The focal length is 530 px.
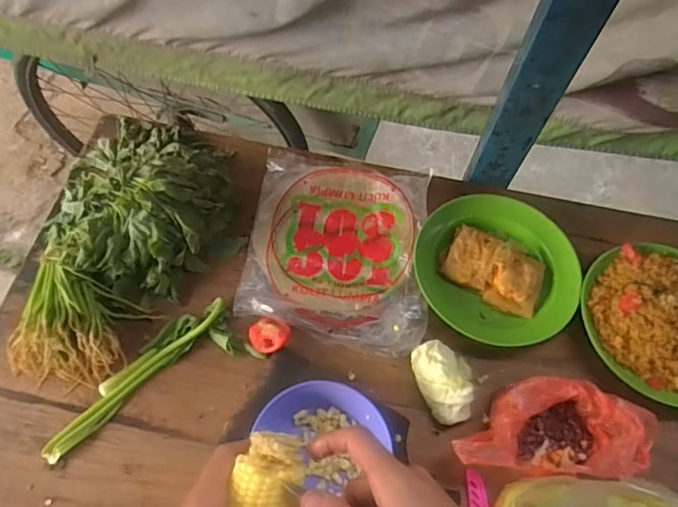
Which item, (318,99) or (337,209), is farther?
(318,99)

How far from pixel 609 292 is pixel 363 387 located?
1.169 ft

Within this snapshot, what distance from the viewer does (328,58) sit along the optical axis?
1064 mm

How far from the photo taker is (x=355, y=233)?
75.2 cm

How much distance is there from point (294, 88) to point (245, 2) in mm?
198

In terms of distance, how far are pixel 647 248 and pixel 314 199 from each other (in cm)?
48.4

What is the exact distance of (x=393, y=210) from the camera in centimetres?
76.0

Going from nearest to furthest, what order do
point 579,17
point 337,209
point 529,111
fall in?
1. point 579,17
2. point 529,111
3. point 337,209

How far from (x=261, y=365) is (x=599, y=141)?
838mm

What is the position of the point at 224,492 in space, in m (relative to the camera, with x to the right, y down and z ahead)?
(-0.074, 0.155, 0.344)

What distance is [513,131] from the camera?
702 mm

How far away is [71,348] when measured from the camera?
2.017ft

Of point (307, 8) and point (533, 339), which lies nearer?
point (533, 339)

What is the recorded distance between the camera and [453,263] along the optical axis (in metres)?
0.731

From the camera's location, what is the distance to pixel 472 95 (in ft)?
3.342

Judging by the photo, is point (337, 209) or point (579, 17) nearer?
point (579, 17)

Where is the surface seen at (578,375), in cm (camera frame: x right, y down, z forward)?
(30.8, 15.6, 68.3)

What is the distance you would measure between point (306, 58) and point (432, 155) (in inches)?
42.83

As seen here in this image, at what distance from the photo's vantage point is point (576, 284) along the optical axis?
28.23 inches

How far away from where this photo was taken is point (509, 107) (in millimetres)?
665

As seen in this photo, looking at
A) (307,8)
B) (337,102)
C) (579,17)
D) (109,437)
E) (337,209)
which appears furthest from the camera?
(337,102)

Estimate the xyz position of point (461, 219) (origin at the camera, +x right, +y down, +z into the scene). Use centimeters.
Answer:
(17.5, -4.8, 75.8)

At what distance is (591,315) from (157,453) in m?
0.561
